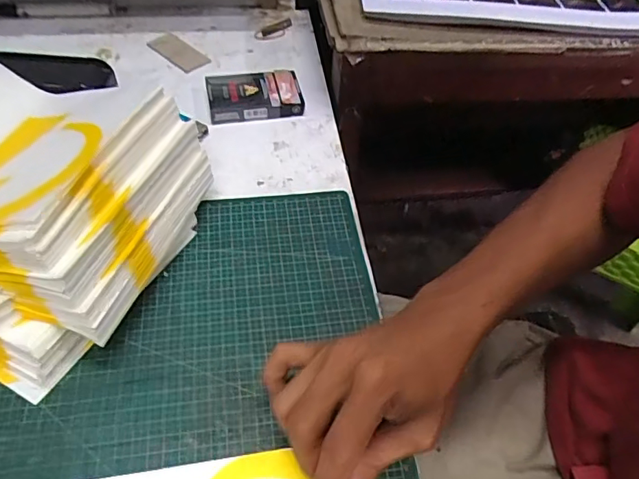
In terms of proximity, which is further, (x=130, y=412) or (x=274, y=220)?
(x=274, y=220)

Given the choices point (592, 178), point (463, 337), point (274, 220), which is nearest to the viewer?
point (463, 337)

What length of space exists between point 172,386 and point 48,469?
0.085 metres

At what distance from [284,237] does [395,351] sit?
0.600ft

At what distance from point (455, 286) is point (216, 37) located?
1.624ft

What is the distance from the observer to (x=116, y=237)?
0.344 m

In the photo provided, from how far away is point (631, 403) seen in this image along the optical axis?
0.350 meters

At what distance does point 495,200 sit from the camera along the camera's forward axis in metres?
1.456

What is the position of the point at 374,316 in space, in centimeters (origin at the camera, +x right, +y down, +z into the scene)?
(4.2, 5.9, 39.1)

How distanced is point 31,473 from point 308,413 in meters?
0.177

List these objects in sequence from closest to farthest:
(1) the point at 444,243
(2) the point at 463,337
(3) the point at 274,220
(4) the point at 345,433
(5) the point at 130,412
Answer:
1. (4) the point at 345,433
2. (2) the point at 463,337
3. (5) the point at 130,412
4. (3) the point at 274,220
5. (1) the point at 444,243

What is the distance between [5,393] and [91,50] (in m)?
0.462

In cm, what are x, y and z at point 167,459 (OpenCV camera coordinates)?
(-9.6, 13.9, 32.1)

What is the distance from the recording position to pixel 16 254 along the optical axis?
0.998ft

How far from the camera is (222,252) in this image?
0.428 meters

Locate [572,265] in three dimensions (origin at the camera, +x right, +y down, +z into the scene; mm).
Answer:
(180, 18, 362)

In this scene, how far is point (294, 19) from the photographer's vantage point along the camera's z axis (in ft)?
2.325

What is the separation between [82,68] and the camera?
0.472m

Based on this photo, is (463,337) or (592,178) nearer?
(463,337)

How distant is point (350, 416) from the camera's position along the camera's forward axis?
26.8 centimetres

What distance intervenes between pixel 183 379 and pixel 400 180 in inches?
29.75

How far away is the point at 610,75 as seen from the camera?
58.3cm
